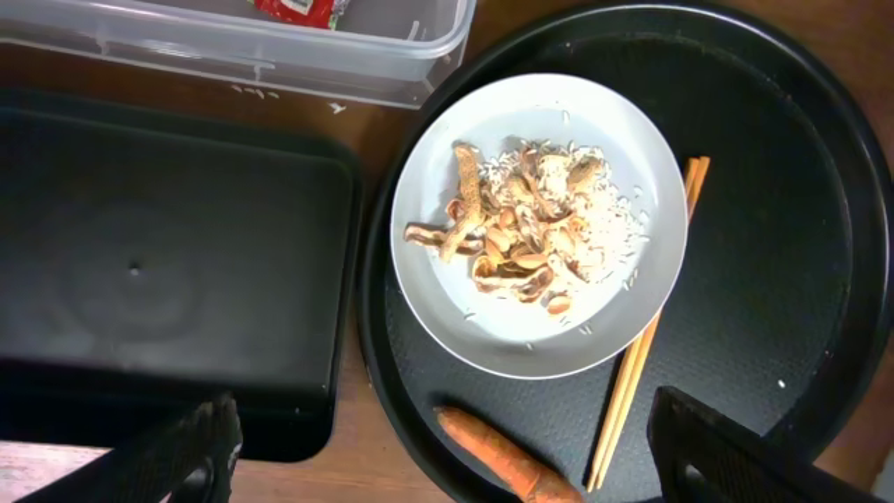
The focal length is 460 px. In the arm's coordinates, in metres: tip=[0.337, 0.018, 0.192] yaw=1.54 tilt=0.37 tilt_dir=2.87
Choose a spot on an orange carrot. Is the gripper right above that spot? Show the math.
Orange carrot: at (517, 467)
Going straight down, the gripper lands at: (418, 278)
Error right in the image: about 0.065 m
Error up in the image: about -0.126 m
Image right, in the arm's axes = (cos(yaw), sin(yaw)) = (cos(1.54), sin(1.54)) = (0.031, 1.000)
Image up, in the arm's axes = (-sin(yaw), cos(yaw)) = (-1.000, 0.031)
Move = error right * image right + error up * image up = 0.065 * (0.031, 1.000) + (-0.126) * (-1.000, 0.031) = (0.128, 0.061) m
Target = tip + move = (0.337, 0.018) + (0.128, 0.061) = (0.465, 0.079) m
Distance to move = sqrt(0.128^2 + 0.061^2) = 0.142 m
Lined up (within 0.02 m)? 0.142 >= 0.02, so no
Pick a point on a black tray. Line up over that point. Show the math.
Black tray: at (768, 347)
Going straight down, the gripper lands at: (418, 278)
Error right in the image: about 0.253 m
Error up in the image: about -0.054 m
Image right, in the arm's axes = (cos(yaw), sin(yaw)) = (cos(1.54), sin(1.54)) = (0.031, 1.000)
Image up, in the arm's axes = (-sin(yaw), cos(yaw)) = (-1.000, 0.031)
Move = error right * image right + error up * image up = 0.253 * (0.031, 1.000) + (-0.054) * (-1.000, 0.031) = (0.062, 0.251) m
Target = tip + move = (0.337, 0.018) + (0.062, 0.251) = (0.399, 0.269) m
Distance to move = sqrt(0.062^2 + 0.251^2) = 0.259 m
Lined up before the move (within 0.02 m)? 0.259 >= 0.02, so no
